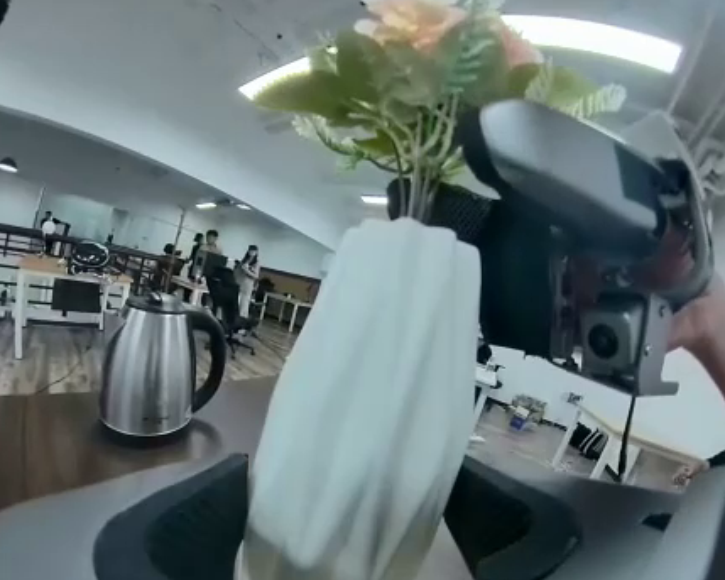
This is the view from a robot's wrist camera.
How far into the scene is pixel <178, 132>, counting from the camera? Close to 2.69 metres.
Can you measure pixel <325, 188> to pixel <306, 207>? That's roughly 0.63 metres.
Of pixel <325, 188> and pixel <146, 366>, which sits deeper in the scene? That would be pixel <325, 188>.
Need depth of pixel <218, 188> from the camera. 3.44 metres from the camera.
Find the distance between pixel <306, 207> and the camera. The camera is 5.14 metres from pixel <306, 207>.
